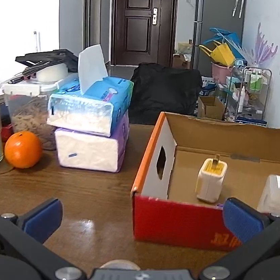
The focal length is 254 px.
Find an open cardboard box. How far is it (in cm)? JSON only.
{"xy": [213, 225], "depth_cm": 23.5}
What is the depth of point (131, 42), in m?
4.384
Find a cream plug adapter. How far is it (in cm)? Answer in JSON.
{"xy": [211, 179], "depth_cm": 30.5}
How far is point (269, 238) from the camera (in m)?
0.075
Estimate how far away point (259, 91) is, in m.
1.728
